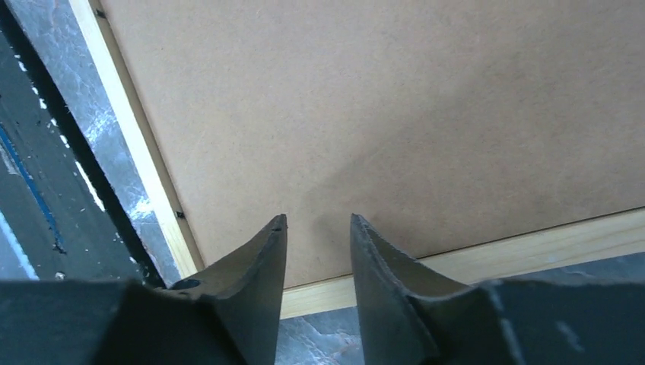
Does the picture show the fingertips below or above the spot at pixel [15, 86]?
The fingertips appear below the spot at pixel [15, 86] in the picture.
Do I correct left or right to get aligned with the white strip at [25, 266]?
Left!
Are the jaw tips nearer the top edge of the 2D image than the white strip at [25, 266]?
Yes.
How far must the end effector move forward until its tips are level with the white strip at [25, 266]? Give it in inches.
I'd say 1.8 in.
